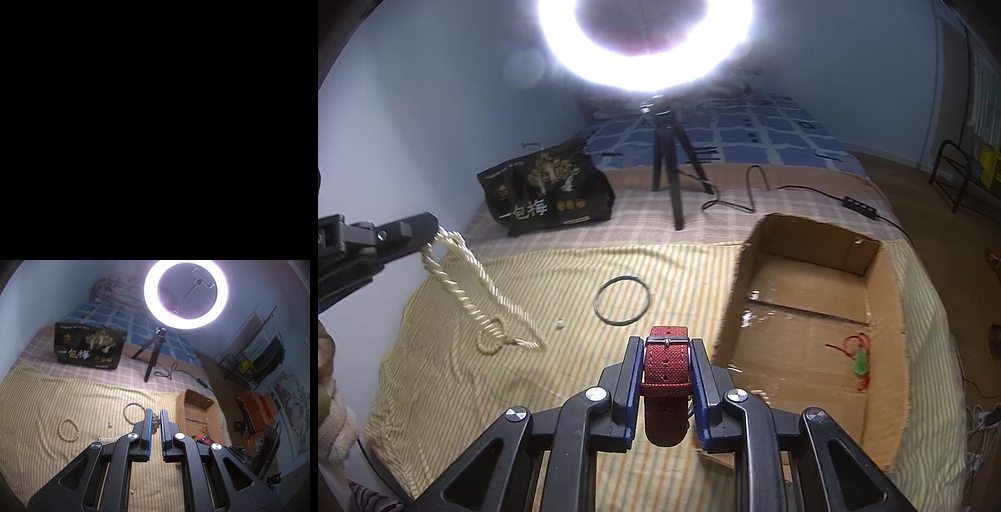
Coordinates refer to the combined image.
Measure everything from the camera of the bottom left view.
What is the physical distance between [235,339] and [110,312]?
2147 mm

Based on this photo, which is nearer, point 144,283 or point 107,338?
point 144,283

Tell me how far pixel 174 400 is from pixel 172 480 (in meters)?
0.289

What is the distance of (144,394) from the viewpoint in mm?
396

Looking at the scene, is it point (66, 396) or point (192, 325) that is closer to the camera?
point (66, 396)

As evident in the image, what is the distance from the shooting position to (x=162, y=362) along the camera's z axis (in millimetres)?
583

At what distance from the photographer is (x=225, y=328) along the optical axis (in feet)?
5.409

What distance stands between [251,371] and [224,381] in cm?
80.5

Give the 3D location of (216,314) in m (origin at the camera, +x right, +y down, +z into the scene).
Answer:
(0.203, -0.227, 0.313)

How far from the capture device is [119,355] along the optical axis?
1.235 ft

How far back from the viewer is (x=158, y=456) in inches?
11.20

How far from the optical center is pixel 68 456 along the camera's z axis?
0.179 m

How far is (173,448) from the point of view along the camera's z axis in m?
0.074

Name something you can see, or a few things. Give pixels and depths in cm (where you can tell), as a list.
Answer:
- cream bead bracelet (69, 429)
- striped cloth (58, 400): 24.5 cm
- black printed bag (89, 348): 32.4 cm
- white pearl necklace (155, 422)
- open cardboard box (196, 413): 44.8 cm
- tripod (153, 357): 42.2 cm

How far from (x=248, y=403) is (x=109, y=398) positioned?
1814 mm

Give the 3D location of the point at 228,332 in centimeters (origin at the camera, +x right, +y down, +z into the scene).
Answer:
(130.1, -88.7, 169.0)

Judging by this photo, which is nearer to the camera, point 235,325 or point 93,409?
point 93,409

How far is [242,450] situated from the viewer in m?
0.204
